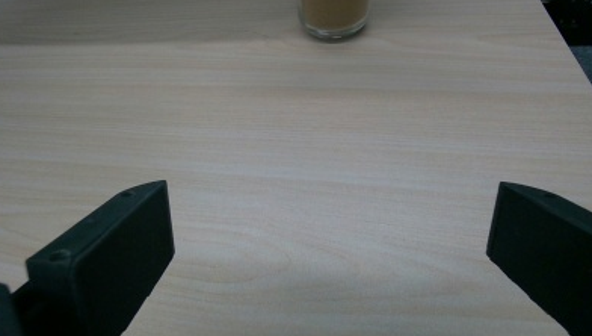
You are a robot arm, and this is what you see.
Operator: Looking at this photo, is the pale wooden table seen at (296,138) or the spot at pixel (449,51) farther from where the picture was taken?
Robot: the spot at pixel (449,51)
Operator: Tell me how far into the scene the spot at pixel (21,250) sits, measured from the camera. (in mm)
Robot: approx. 161 mm
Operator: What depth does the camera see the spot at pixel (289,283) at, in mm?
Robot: approx. 136 mm
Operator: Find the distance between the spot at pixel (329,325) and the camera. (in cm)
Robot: approx. 12.4 cm
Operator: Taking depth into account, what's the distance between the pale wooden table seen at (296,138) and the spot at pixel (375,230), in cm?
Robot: approx. 7.1 cm
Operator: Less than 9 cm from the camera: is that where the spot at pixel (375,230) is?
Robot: no
